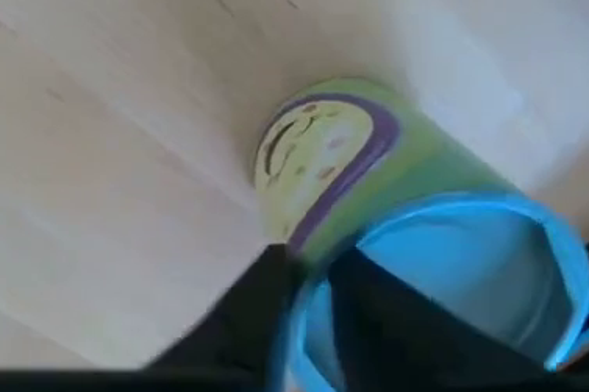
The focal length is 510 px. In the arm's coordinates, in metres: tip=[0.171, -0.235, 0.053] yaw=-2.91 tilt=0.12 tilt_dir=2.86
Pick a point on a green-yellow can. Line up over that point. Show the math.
Green-yellow can: at (413, 210)
Spot straight below the gripper: (289, 231)
Gap right in the image ~ 0.020 m
Gap up in the image ~ 0.017 m
Image right, in the arm's axes = (cos(yaw), sin(yaw)) = (cos(-2.91), sin(-2.91)) = (-0.973, -0.230)
Image up, in the arm's axes = (-sin(yaw), cos(yaw)) = (0.230, -0.973)
Move = gap right * image right + gap up * image up = 0.020 * (-0.973, -0.230) + 0.017 * (0.230, -0.973) = (-0.016, -0.021) m
New position = tip + move = (0.171, -0.235) + (-0.016, -0.021) = (0.155, -0.256) m
Length of the move = sqrt((-0.016)**2 + (-0.021)**2) = 0.026 m
Lined up before moving (within 0.02 m)? 0.026 >= 0.02, so no
